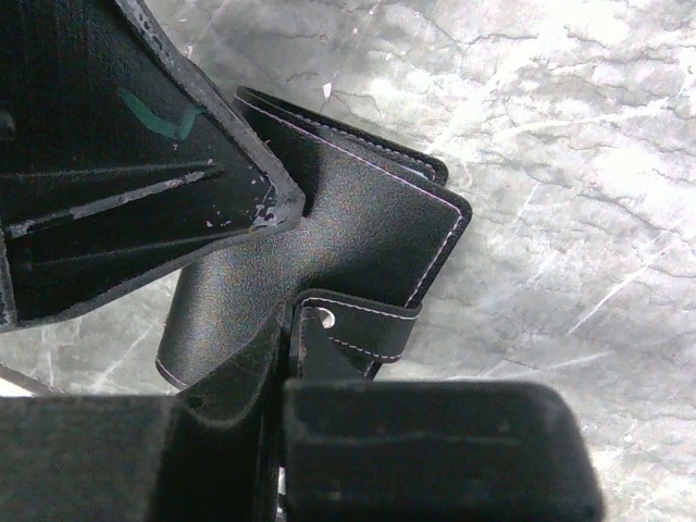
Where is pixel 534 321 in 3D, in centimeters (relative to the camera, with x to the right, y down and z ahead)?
(6.3, 2.1, 16.6)

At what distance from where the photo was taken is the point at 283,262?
15.3 cm

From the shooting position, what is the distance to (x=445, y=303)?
16.8cm

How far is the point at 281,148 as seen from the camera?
0.467 ft

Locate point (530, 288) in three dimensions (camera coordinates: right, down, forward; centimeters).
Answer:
(6.0, 0.9, 16.2)

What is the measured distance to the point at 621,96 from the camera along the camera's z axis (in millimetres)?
141

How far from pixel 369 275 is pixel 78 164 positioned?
88mm

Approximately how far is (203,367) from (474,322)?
0.322ft

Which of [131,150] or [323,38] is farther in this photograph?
[323,38]

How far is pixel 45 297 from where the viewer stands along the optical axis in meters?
0.090

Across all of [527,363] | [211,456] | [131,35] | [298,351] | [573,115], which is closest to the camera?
[211,456]

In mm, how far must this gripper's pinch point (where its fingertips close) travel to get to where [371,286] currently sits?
25

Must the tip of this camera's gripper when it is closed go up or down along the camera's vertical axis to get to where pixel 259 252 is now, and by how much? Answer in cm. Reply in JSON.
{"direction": "up", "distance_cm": 2.1}

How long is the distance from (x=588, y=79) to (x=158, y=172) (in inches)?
4.82

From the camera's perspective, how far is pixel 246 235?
12.6cm

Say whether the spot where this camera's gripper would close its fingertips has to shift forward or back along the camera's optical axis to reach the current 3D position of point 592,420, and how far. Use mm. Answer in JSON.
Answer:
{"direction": "forward", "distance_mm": 27}

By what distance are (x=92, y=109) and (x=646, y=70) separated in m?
0.144

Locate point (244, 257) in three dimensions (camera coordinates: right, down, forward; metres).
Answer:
(-0.035, -0.001, 0.155)

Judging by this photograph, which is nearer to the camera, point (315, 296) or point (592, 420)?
point (315, 296)

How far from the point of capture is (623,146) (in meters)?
0.145

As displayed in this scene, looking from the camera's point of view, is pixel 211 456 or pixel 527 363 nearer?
pixel 211 456

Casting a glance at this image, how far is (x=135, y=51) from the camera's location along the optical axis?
0.262 feet

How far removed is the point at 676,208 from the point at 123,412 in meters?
0.166

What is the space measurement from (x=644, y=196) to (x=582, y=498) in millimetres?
144

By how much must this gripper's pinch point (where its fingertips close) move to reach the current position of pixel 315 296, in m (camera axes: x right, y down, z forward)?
(0.006, -0.007, 0.001)

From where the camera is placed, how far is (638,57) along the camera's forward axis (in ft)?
0.449

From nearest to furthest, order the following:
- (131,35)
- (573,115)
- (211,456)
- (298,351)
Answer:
1. (211,456)
2. (131,35)
3. (298,351)
4. (573,115)
